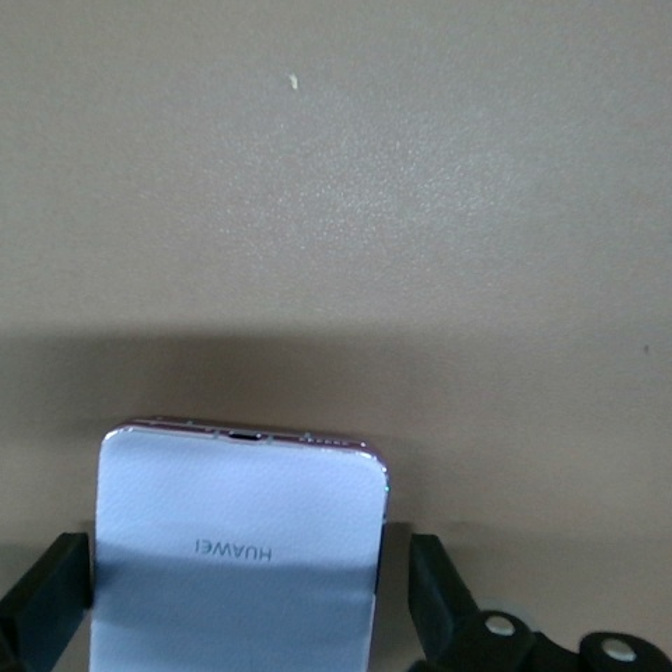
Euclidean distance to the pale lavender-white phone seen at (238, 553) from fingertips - 28 mm
